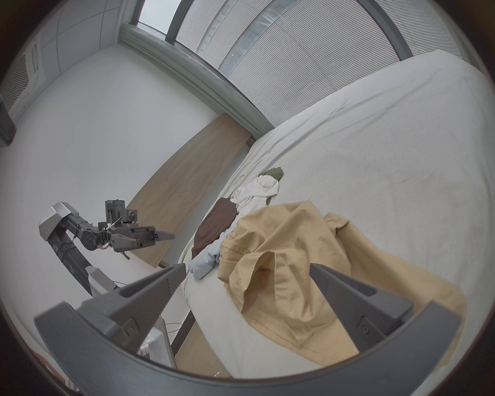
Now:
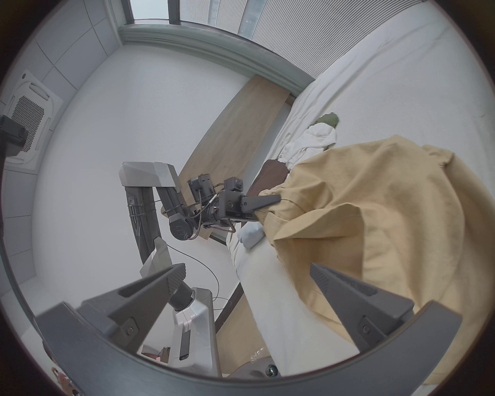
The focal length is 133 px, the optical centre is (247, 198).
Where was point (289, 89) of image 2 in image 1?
[251, 132]
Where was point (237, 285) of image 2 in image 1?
[188, 313]
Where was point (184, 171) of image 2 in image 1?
[140, 194]
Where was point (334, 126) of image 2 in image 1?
[278, 179]
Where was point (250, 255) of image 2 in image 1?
[200, 285]
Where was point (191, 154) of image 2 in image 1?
[149, 178]
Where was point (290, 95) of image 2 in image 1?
[251, 137]
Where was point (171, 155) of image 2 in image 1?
[131, 174]
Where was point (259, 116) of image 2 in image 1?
[220, 153]
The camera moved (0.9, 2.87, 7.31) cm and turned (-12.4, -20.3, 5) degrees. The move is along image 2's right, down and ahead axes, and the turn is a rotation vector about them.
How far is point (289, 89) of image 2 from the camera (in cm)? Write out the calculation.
Same point in image 1: (251, 132)
Lens distortion: too large to triangulate
Depth ≈ 101.4 cm
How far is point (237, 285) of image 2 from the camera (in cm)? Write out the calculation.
Same point in image 1: (188, 313)
Lens distortion: too large to triangulate
Depth ≈ 100.3 cm
